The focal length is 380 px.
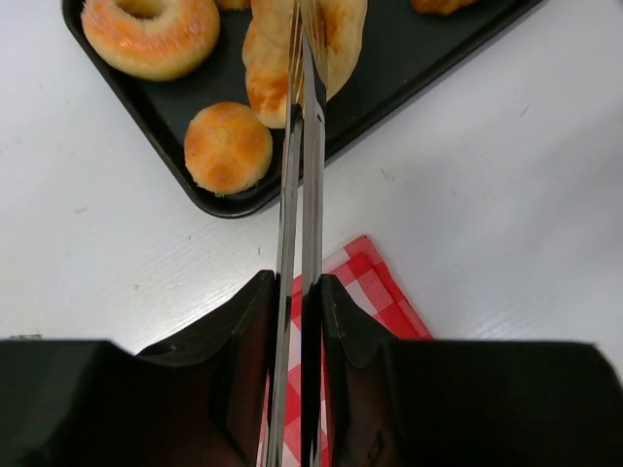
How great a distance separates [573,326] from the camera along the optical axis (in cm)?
29.0

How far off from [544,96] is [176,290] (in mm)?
331

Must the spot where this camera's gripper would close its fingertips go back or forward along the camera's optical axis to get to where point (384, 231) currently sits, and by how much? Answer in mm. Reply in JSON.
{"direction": "forward", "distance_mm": 150}

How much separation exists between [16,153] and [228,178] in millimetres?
192

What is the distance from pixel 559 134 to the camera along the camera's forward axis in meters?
0.299

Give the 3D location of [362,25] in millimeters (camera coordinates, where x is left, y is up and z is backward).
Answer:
(-27, 111, -199)

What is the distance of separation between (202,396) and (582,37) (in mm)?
384

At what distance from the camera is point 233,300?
111 mm

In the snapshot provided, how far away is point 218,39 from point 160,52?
56mm

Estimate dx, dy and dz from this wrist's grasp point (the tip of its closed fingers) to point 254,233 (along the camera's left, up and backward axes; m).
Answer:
(0.039, 0.019, -0.154)

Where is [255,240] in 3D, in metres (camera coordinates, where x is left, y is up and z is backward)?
(0.044, -0.003, -0.303)

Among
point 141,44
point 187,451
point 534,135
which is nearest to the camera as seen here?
point 187,451

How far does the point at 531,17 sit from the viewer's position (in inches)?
12.02

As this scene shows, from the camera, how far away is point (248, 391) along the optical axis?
100mm

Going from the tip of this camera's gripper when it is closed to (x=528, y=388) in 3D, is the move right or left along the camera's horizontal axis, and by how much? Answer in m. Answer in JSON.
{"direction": "right", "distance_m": 0.024}

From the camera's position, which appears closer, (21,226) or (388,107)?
(388,107)

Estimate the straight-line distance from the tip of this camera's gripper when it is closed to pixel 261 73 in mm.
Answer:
134

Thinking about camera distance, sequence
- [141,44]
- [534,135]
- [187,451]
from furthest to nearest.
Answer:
[534,135]
[141,44]
[187,451]

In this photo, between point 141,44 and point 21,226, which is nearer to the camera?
point 141,44

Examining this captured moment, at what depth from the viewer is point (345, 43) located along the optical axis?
19.3 centimetres

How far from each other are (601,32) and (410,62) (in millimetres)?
153

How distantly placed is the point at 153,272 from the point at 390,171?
0.674 feet

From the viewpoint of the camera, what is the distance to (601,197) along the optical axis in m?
0.295

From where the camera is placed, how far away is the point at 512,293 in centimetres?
29.3

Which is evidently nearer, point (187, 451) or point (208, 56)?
point (187, 451)

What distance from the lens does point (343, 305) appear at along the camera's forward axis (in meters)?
0.106

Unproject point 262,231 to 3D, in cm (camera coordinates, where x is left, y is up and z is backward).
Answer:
(3.9, 0.5, -30.3)
